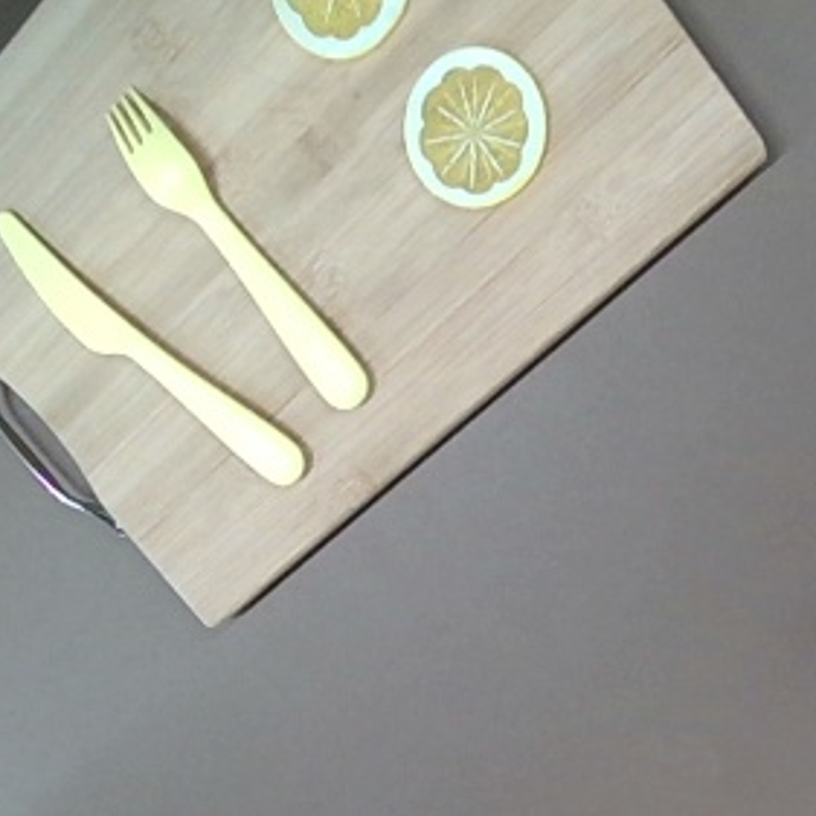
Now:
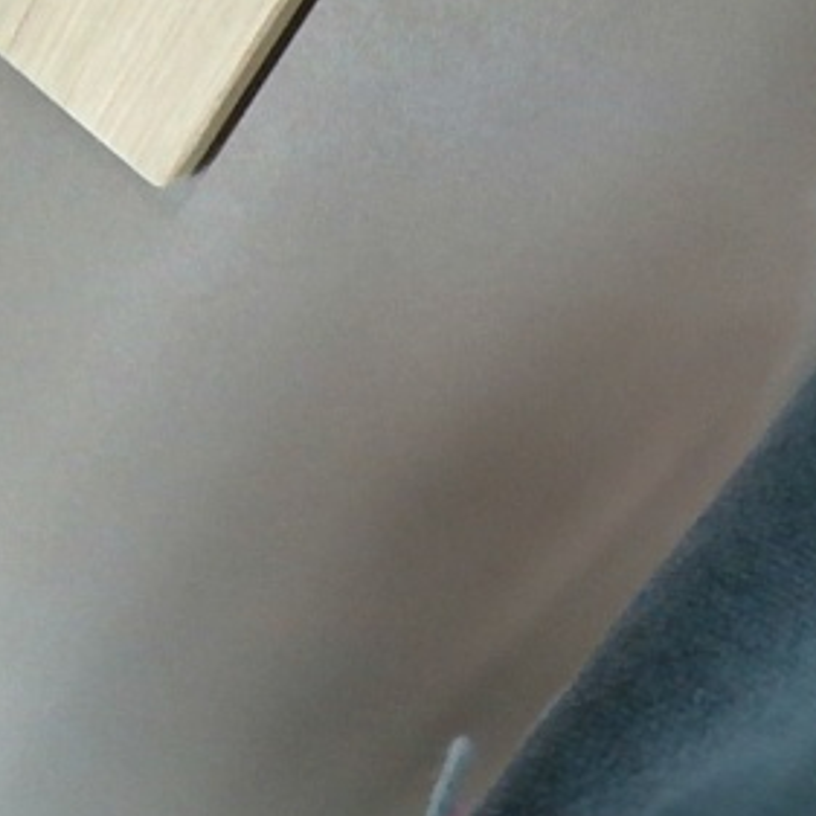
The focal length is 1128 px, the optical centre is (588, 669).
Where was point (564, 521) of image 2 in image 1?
out of view
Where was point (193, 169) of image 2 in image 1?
[231, 618]
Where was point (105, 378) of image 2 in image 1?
[146, 723]
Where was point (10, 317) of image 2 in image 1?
[94, 675]
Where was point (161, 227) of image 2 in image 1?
[205, 644]
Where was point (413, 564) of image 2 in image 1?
out of view
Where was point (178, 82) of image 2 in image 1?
[236, 575]
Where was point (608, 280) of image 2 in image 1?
[477, 726]
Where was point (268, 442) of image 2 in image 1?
[243, 781]
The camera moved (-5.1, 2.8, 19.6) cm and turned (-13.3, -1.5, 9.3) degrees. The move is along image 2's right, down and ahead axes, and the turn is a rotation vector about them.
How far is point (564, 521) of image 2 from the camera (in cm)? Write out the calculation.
Match in image 1: out of view, so can't triangulate
Depth ≈ 39.0 cm
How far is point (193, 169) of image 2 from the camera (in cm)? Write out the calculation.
Match in image 1: (231, 618)
Lens distortion: small
Without the rotation = (231, 618) rotated by (13.3, 1.5, -9.3) degrees = (227, 409)
Parallax in y = 409 - 169 = 240 px
Pixels from centre = 409 - 669 = -260 px
Depth = (focal length · move down - pixels from centre · move ahead) / parallax = (1128 · 2.8 - (-260) · 19.6) / 240 = (3158.4 - (-5096)) / 240 = 8254.4 / 240 = 34.4 cm
